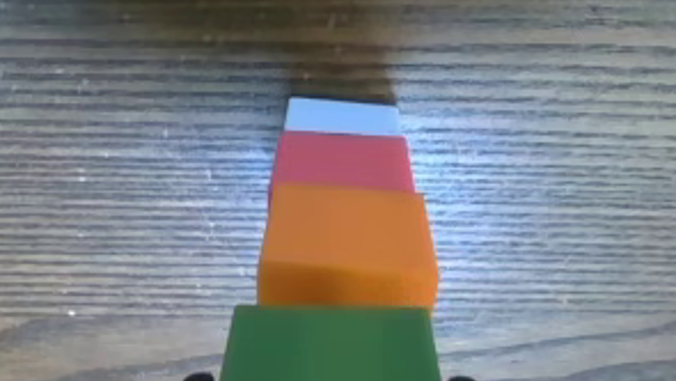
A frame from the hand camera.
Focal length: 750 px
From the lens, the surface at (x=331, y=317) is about 10 cm away.
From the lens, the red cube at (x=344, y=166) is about 14 cm away.
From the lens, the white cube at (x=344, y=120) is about 17 cm away.
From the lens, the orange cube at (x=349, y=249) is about 12 cm away.
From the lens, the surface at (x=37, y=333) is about 21 cm away.
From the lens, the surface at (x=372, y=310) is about 10 cm away.
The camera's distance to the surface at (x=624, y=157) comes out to 18 cm.
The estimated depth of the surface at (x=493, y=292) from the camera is 20 cm.
